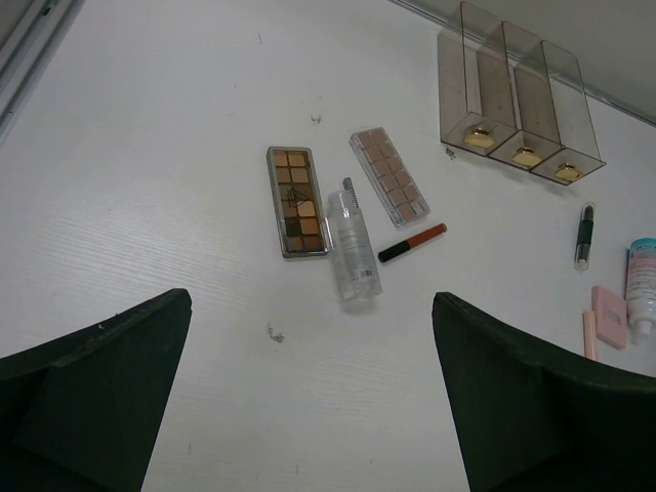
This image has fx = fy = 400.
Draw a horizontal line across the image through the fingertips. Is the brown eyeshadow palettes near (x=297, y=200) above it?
Yes.
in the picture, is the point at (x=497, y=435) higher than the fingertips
No.
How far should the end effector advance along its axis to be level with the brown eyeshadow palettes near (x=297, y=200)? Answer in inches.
9.5 inches.
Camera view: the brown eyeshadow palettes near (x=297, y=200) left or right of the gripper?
Left.
